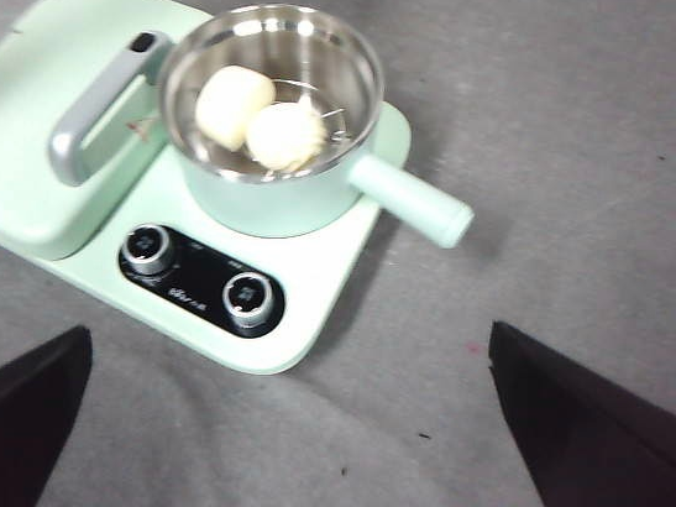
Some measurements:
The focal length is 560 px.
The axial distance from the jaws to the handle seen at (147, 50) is 342 mm.
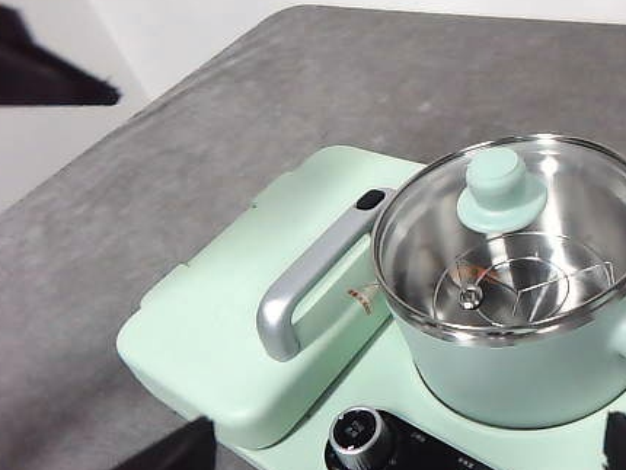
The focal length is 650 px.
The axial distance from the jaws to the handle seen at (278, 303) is 269 mm.
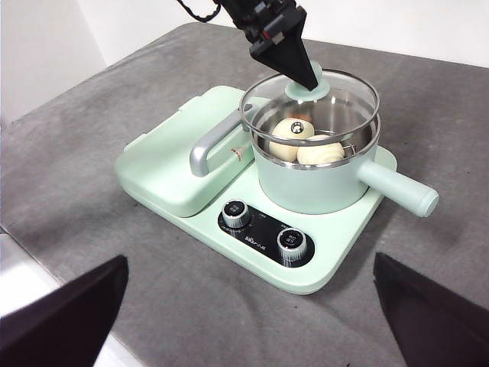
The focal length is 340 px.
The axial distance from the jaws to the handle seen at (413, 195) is 219 mm.
